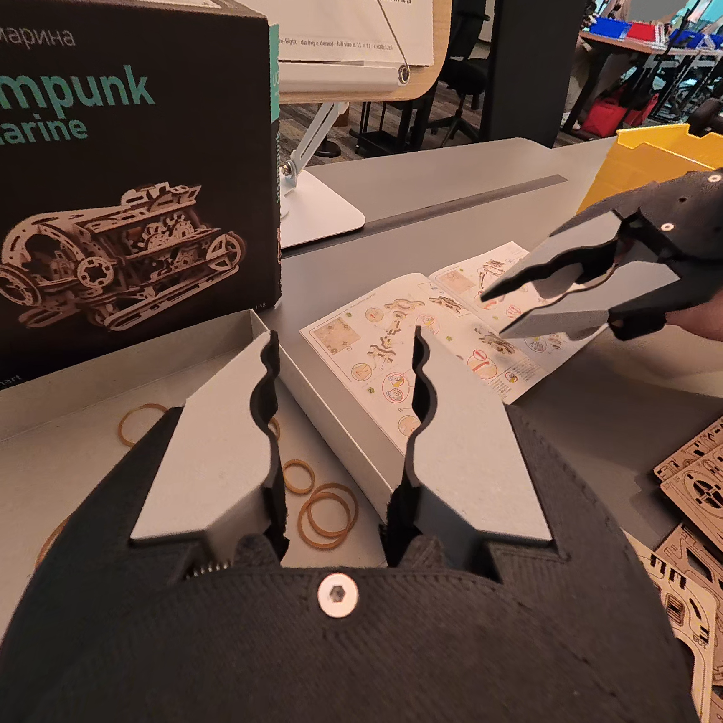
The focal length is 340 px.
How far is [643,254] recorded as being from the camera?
0.777 ft

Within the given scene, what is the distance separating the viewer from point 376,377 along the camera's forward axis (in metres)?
0.243

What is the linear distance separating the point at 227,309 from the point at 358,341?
101 millimetres

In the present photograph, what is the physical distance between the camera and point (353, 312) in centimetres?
27.7

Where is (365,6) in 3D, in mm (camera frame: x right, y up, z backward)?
(1, 257, -244)

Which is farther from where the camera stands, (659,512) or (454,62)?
(454,62)

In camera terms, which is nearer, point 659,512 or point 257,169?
point 257,169

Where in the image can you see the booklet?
(381,351)

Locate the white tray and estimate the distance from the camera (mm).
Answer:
[325,415], 189 mm

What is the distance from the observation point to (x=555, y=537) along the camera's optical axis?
0.063 metres

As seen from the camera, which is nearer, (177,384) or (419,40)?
(177,384)

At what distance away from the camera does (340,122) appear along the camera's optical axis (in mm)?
2696

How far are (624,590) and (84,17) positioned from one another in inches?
8.49

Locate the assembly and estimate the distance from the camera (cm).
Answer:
(495, 342), 27.8 cm

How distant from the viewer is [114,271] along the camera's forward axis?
173 mm

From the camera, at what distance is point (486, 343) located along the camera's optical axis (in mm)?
273

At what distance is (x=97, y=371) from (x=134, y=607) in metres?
0.177

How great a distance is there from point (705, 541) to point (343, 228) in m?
0.371

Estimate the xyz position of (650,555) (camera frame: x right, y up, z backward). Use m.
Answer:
(0.157, -0.107, -0.192)

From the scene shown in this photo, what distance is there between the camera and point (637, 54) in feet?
10.499
